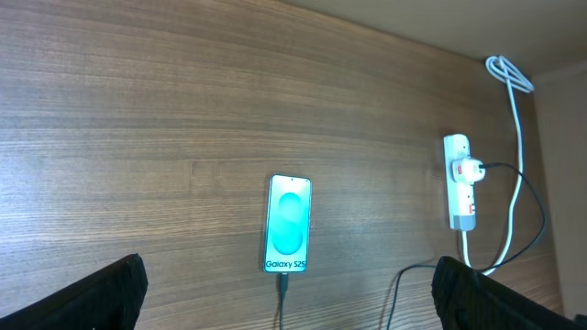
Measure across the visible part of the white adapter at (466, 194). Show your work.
Real span ~ 20.0 cm
Endpoints: (462, 135), (469, 229)
Span in the image = sqrt((469 - 462)**2 + (229 - 135)**2) = 94 px
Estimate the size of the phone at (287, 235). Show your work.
Real span ~ 14.2 cm
Endpoints: (285, 272), (291, 177)
Span in the image = sqrt((291 - 285)**2 + (272 - 177)**2) = 95 px
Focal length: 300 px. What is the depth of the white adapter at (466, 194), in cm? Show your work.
Distance from the camera = focal length * real span / span in the image = 300 * 20.0 / 94 = 63.8 cm
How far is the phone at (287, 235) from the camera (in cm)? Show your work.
Distance from the camera = focal length * real span / span in the image = 300 * 14.2 / 95 = 44.8 cm
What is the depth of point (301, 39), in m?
0.516
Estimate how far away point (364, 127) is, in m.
0.554
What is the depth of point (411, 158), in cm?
59.9
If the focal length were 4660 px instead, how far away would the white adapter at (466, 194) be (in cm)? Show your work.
Distance from the camera = focal length * real span / span in the image = 4660 * 20.0 / 94 = 991.5 cm
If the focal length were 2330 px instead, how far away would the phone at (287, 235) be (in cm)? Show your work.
Distance from the camera = focal length * real span / span in the image = 2330 * 14.2 / 95 = 348.3 cm
